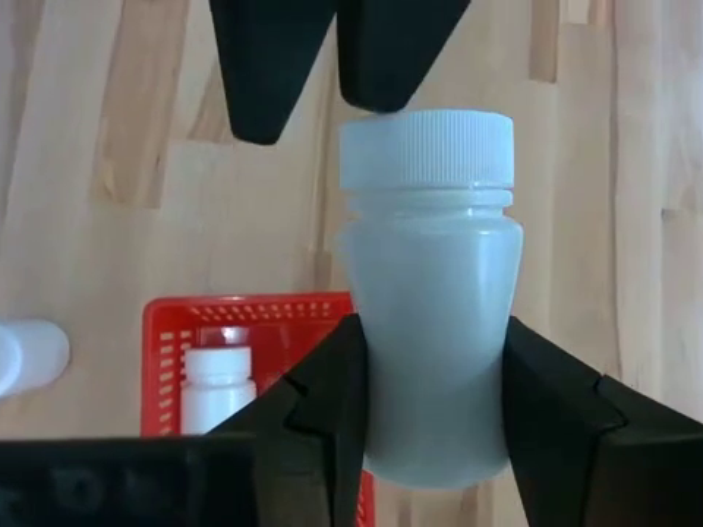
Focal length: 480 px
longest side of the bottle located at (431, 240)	70mm
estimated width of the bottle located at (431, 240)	31mm
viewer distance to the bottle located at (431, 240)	85mm
